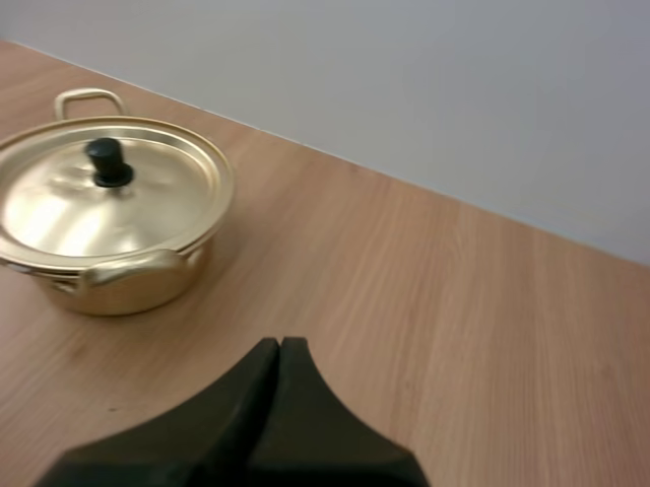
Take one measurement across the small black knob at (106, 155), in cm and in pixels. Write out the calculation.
Real size ~ 3.2 cm
Opposite edges: (102, 138), (116, 186)
Size in pixels = sqrt((116 - 102)**2 + (186 - 138)**2) = 50 px
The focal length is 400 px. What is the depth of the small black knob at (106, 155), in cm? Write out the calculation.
Distance from the camera = focal length * real size / size in pixels = 400 * 3.2 / 50 = 25.6 cm
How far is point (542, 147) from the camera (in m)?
0.384
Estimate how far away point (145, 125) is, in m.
0.326
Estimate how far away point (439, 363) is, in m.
0.298
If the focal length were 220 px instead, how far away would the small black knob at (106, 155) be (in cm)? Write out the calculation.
Distance from the camera = focal length * real size / size in pixels = 220 * 3.2 / 50 = 14.1 cm
